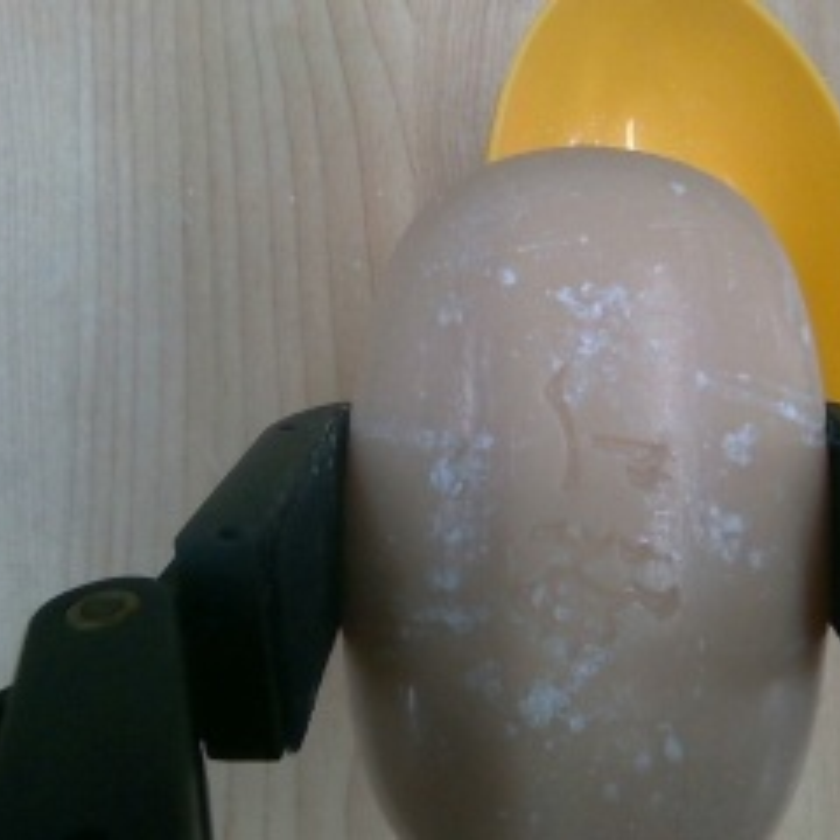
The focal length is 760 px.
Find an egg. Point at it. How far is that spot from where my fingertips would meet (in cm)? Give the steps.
Where the fingertips would meet: pixel (576, 463), depth ~ 11.2 cm
Egg: pixel (586, 498), depth ~ 7.7 cm
Forward = object depth - fingertip depth = 7.7 - 11.2 = -3.5 cm
Right of the fingertips ~ -0.2 cm
Down from the fingertips ~ 0.1 cm
Distance = sqrt(forward**2 + right**2 + down**2) = sqrt((-3.5)**2 + (-0.2)**2 + 0.1**2) = 3.5 cm
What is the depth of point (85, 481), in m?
0.178
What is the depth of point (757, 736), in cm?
8.0
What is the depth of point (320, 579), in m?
0.082
